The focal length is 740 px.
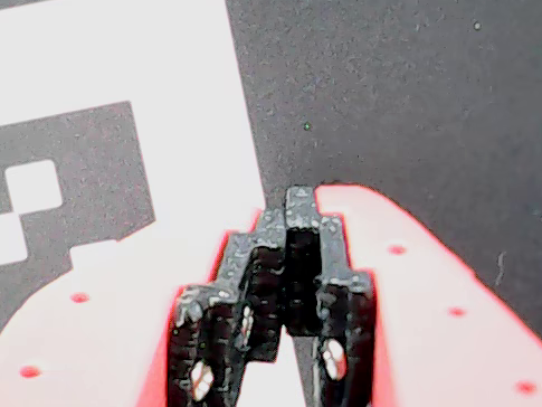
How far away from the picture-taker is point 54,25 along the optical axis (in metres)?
0.091

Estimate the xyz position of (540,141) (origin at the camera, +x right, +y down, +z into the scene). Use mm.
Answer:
(33, -8, 89)

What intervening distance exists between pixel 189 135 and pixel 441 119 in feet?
0.103

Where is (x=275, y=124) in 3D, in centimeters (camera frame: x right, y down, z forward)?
(0.1, -1.0, 9.1)

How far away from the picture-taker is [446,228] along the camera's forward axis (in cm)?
9.1

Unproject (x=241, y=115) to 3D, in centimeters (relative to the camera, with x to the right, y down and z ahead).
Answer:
(-0.4, -1.1, 9.1)

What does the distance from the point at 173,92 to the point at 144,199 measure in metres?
0.014

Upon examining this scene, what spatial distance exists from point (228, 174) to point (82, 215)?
1.9 centimetres

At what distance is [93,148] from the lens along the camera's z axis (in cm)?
9.2

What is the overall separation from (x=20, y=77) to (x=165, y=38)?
0.019 metres

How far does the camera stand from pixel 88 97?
0.092 m

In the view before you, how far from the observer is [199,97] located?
0.091 metres

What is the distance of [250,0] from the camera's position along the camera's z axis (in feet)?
0.295

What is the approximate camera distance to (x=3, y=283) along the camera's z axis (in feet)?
0.306

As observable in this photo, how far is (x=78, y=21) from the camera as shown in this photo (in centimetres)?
9.1

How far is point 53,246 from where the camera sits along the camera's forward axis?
0.305 feet
